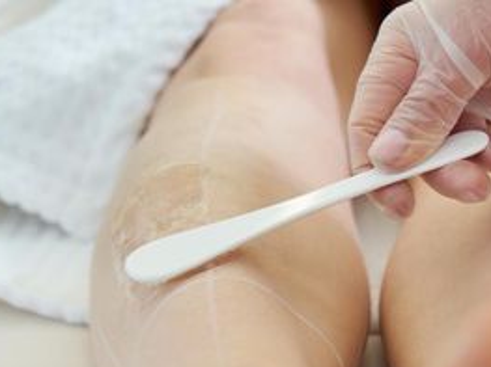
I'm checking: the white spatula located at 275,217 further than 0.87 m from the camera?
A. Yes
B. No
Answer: B. No
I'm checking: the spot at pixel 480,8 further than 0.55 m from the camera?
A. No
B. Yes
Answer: B. Yes
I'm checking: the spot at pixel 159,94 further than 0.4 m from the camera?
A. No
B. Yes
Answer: B. Yes
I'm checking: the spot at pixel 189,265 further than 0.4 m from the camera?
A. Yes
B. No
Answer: A. Yes
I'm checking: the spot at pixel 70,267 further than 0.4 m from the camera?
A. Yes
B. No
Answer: A. Yes
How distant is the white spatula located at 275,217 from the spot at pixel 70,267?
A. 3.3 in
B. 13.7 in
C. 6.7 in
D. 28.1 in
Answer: C. 6.7 in
